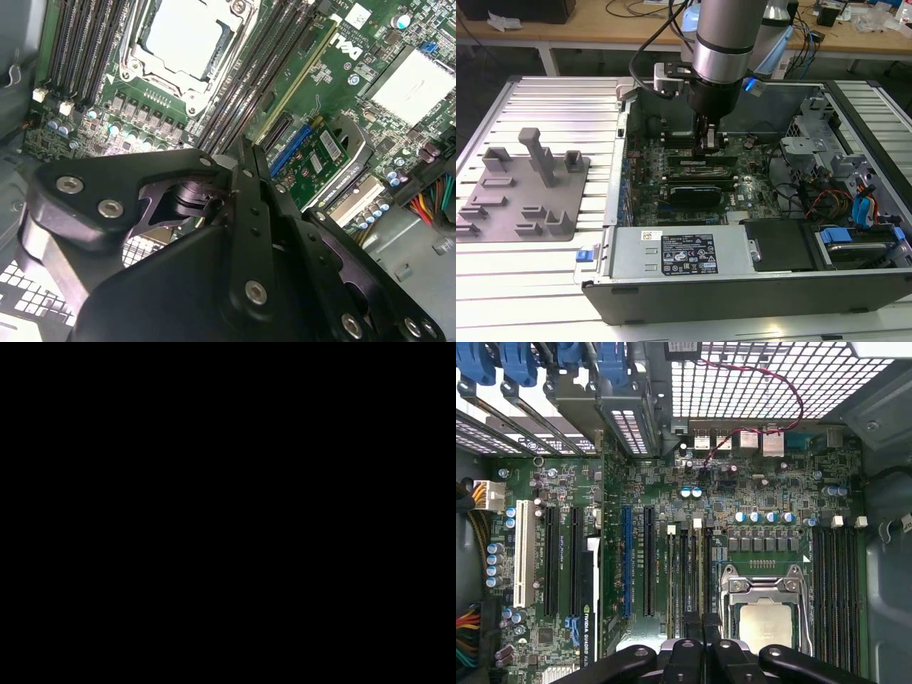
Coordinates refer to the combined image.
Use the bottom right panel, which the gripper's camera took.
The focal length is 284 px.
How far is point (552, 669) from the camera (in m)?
0.226
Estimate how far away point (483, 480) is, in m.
0.216
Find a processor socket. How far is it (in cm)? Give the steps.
Location: (763, 622)
Edge pixels: (739, 626), (792, 626)
Size in the image = 792 - 739 = 53 px
Actual size: about 4.4 cm
Distance from the camera = focal length * actual size / size in the image = 284 * 4.4 / 53 = 23.6 cm
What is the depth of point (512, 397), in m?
0.135
